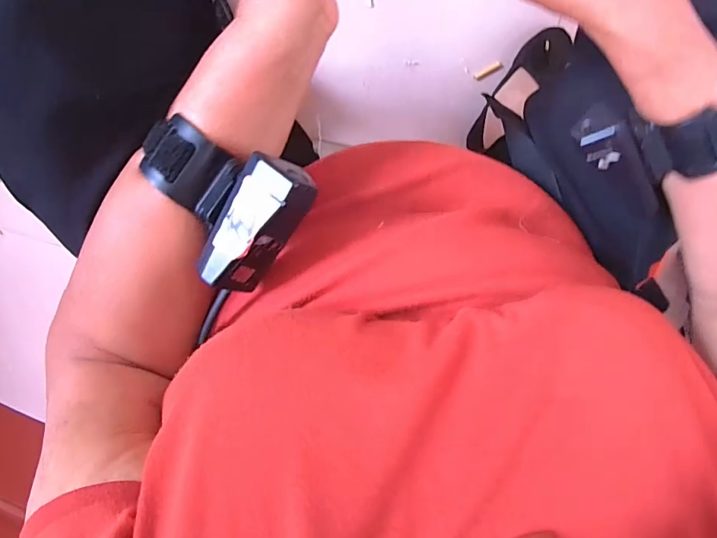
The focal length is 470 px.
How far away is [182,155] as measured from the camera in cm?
21.1

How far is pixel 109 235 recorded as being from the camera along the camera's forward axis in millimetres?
220

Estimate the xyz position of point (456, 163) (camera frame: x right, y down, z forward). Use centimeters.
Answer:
(6.8, -7.4, 31.7)

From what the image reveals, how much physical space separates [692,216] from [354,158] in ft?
0.731

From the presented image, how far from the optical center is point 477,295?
225 millimetres

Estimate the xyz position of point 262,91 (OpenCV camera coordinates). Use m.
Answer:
(-0.049, -0.086, 0.216)

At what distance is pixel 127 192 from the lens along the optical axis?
8.63 inches

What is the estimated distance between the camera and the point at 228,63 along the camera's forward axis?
0.207m

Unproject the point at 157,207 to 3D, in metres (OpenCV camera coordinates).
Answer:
(-0.102, -0.028, 0.220)

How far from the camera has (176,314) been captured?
23.2 cm

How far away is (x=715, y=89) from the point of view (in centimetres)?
17.2

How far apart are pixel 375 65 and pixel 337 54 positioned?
2.17 inches

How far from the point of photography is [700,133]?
0.184 meters

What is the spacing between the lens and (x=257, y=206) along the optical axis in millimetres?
211
